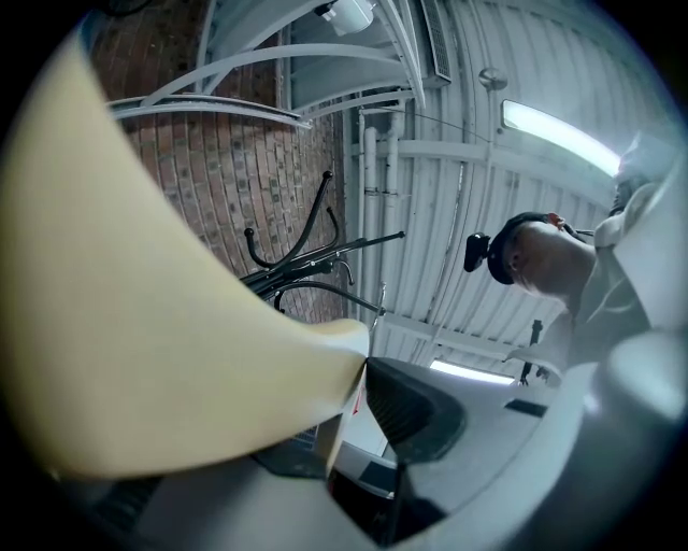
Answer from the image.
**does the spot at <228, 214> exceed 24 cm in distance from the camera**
yes

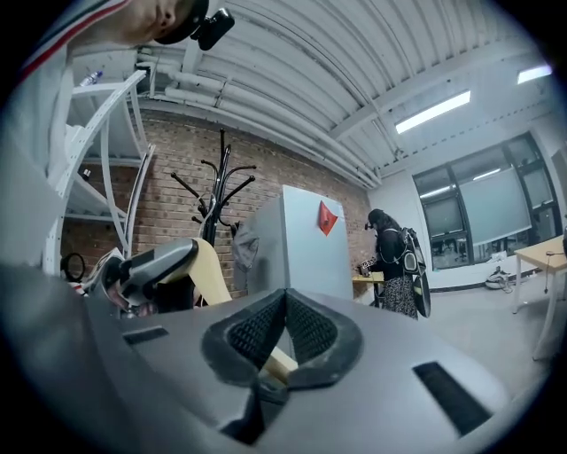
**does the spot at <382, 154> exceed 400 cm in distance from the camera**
no

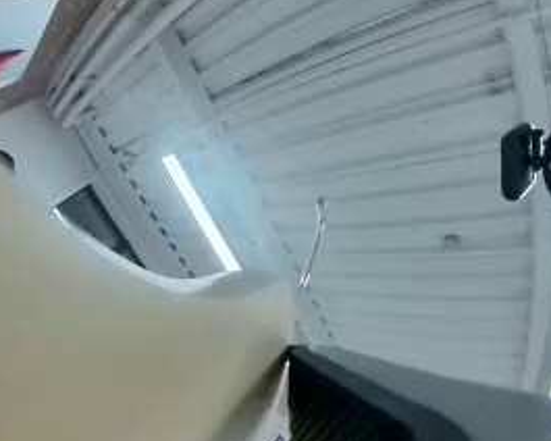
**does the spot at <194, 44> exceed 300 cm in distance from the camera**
no

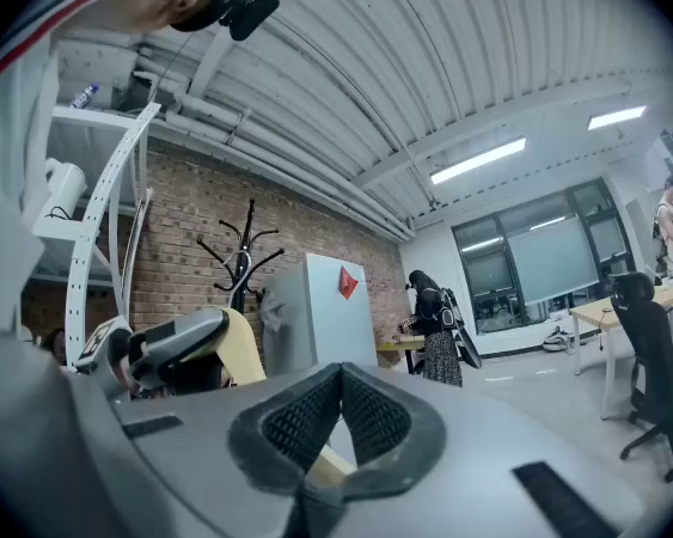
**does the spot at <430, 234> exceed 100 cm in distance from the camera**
yes

